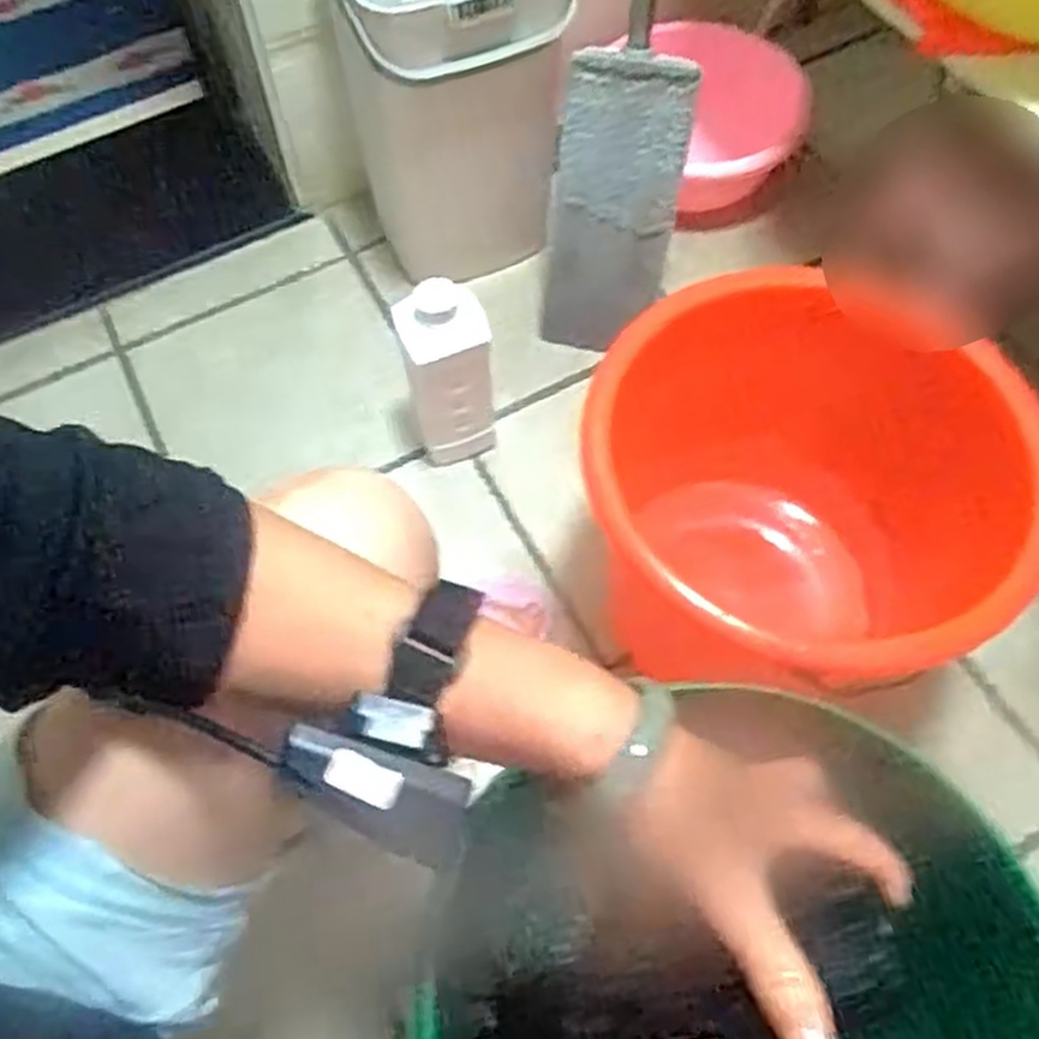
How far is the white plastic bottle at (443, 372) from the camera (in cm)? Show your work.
Opposite edges: (431, 279), (469, 459)
Actual size ≈ 18.2 cm
Size in the image = √((469 - 431)² + (459 - 279)²) = 184 px
Focal length ≈ 930 px
Distance = focal length × actual size / size in the image = 930 × 18.2 / 184 = 92.0 cm
